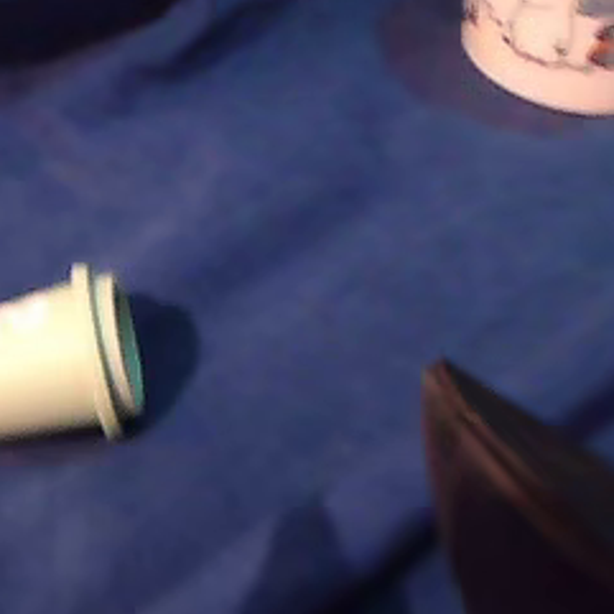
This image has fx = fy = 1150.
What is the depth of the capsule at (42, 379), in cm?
23.8
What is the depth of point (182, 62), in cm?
34.2
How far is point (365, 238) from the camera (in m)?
0.295
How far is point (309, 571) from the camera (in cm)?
21.1
